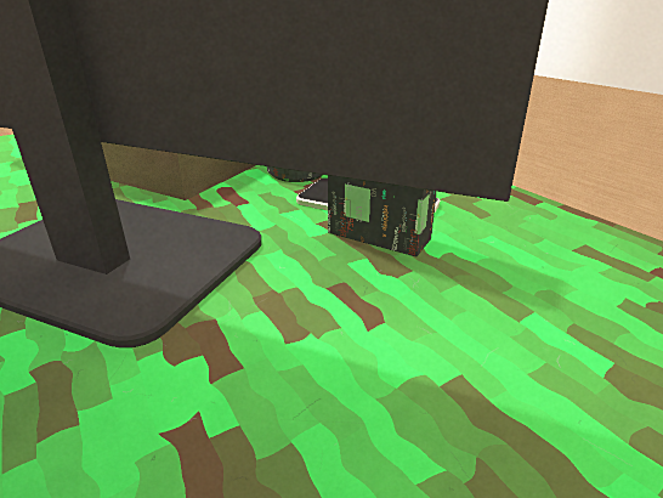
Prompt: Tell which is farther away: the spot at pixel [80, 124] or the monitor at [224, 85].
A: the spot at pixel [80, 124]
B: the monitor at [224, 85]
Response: A

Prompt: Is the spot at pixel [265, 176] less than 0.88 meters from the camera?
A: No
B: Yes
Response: B

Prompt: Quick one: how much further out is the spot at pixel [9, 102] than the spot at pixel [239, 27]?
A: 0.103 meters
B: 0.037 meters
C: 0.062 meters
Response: C

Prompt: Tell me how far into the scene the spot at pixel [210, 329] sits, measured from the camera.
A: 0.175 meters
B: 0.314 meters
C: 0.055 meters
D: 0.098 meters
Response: B

